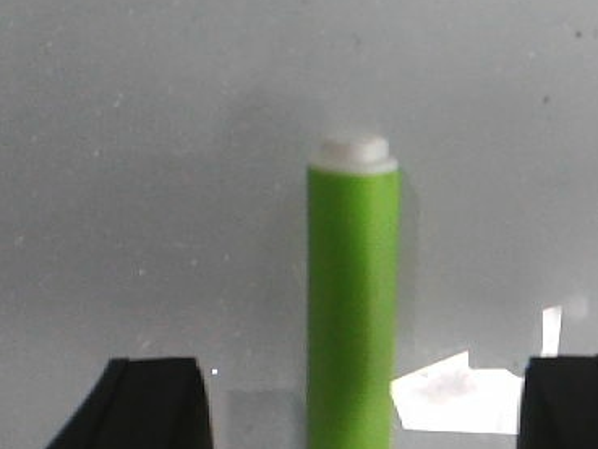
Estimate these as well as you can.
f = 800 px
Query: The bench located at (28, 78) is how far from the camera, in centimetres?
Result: Somewhere near 14.4 centimetres.
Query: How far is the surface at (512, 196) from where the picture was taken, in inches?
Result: Close to 5.7 inches.
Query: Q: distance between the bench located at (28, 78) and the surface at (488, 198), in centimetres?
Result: Looks like 8.5 centimetres.
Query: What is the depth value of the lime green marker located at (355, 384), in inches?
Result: Depth: 5.7 inches.
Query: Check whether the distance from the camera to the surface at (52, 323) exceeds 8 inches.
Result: No.
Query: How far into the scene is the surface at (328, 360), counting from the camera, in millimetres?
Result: 145 millimetres from the camera.
